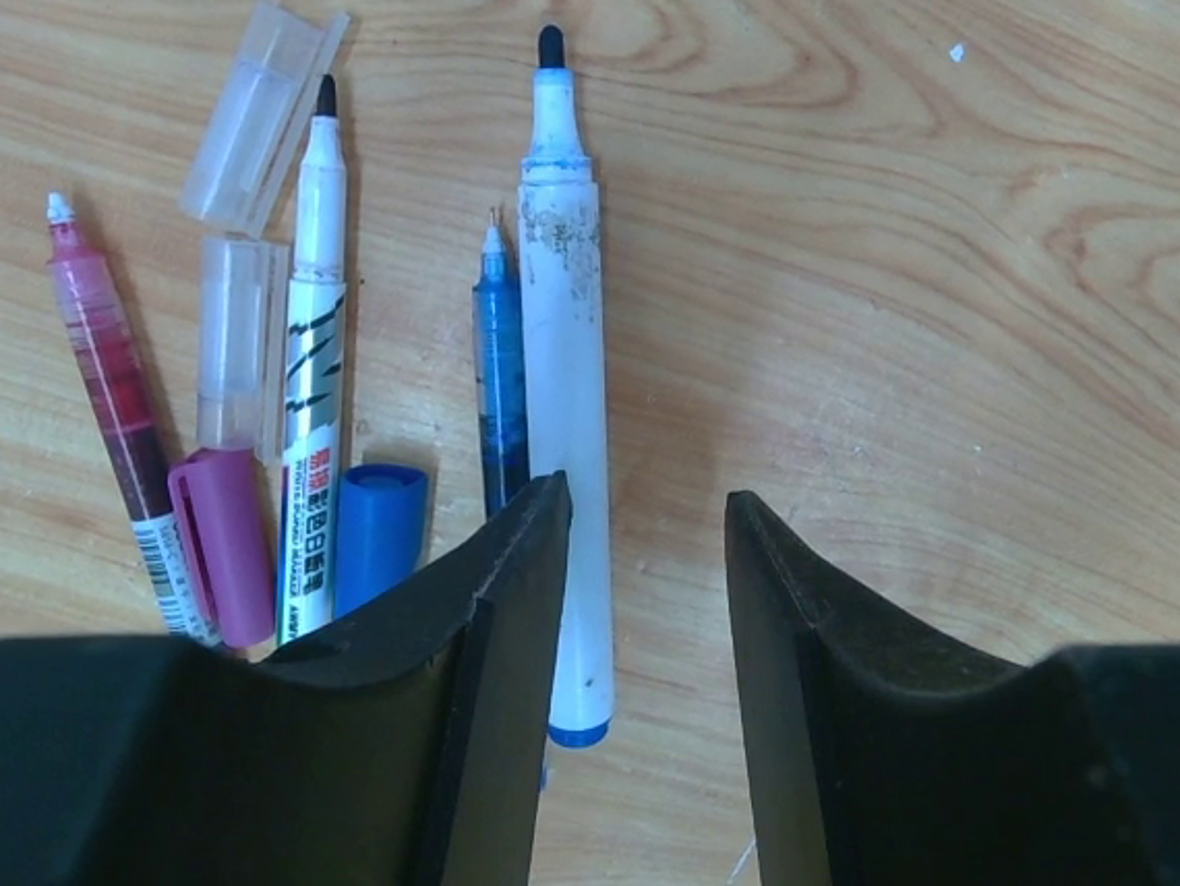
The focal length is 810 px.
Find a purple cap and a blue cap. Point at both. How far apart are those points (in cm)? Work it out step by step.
Purple cap: at (212, 485), depth ≈ 15.5 cm
Blue cap: at (381, 497), depth ≈ 15.3 cm
Difference across the image ≈ 3.4 cm
Depth difference = 15.5 − 15.3 = 0.2 cm
Distance = √(difference across the image² + depth difference²) = √(3.4² + 0.2²) = 3.4 cm
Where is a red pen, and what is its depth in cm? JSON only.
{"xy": [83, 284], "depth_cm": 14.8}
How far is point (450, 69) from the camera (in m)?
0.148
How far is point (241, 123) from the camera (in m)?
0.143
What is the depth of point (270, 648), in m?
0.172
